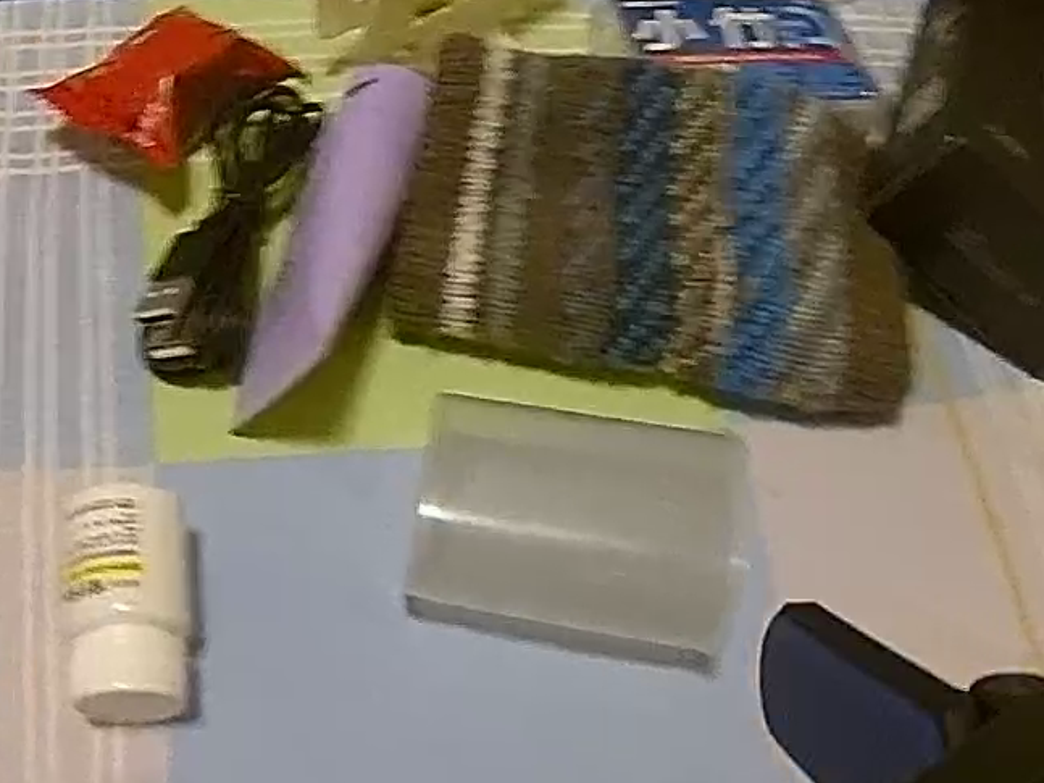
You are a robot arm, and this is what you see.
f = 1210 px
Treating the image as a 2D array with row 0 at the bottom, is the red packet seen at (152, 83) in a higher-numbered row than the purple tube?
Yes.
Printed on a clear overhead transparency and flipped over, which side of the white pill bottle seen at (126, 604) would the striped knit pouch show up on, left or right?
Left.
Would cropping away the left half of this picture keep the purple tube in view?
No.
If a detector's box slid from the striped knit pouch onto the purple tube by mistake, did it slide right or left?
Left.
